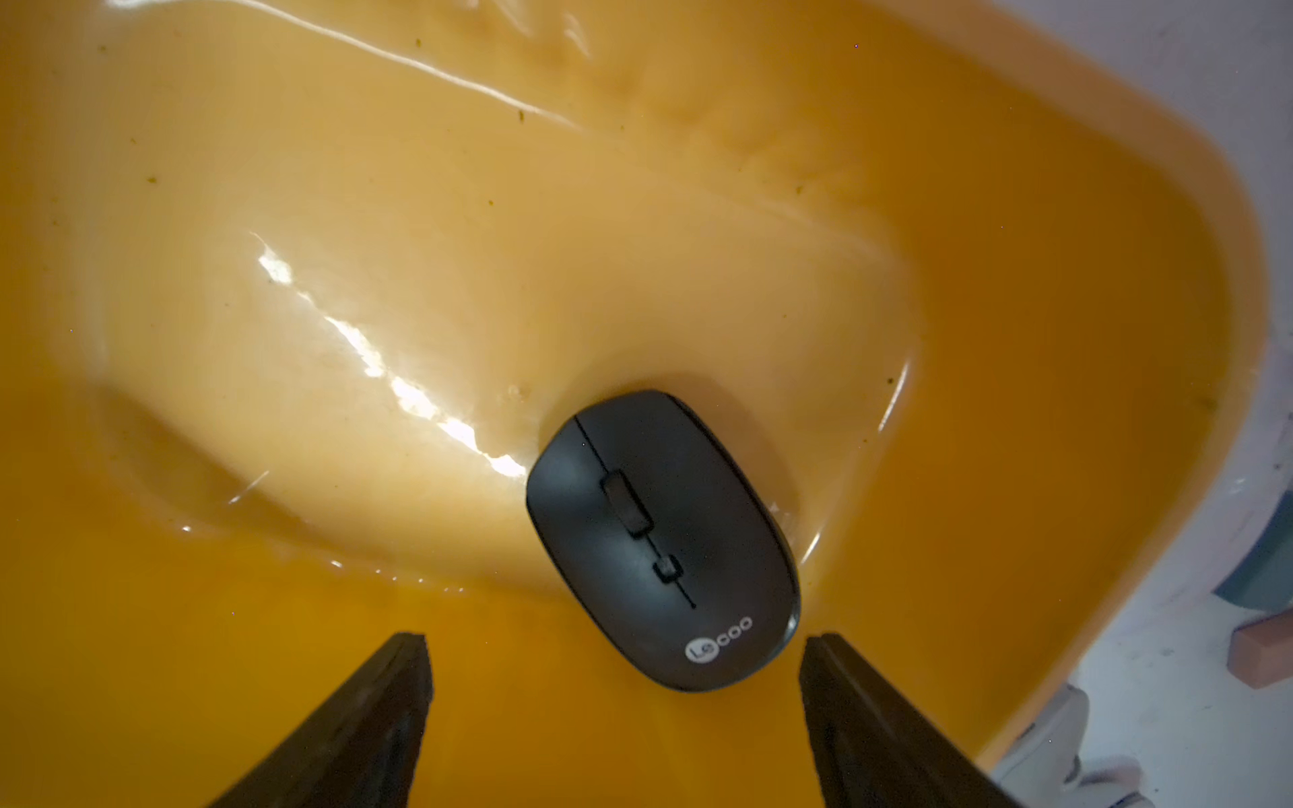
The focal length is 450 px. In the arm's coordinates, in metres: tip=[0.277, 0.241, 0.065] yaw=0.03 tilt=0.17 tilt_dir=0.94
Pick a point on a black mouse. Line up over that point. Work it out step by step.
Black mouse: pixel (653, 523)
Spot straight below the gripper: (623, 553)
Error right in the image ≈ 0.008 m
Error up in the image ≈ 0.009 m
Image right, in the arm's axes = (cos(yaw), sin(yaw)) = (cos(0.03), sin(0.03)) = (1.000, 0.030)
Image up, in the arm's axes = (-sin(yaw), cos(yaw)) = (-0.030, 1.000)
Move = error right · image right + error up · image up = 0.008 · (1.000, 0.030) + 0.009 · (-0.030, 1.000) = (0.008, 0.009) m
New position = tip + move = (0.277, 0.241) + (0.008, 0.009) = (0.285, 0.250) m
Distance to move = √(0.008² + 0.009²) = 0.012 m
Already lined up (within 0.02 m)? 0.012 < 0.02, so yes
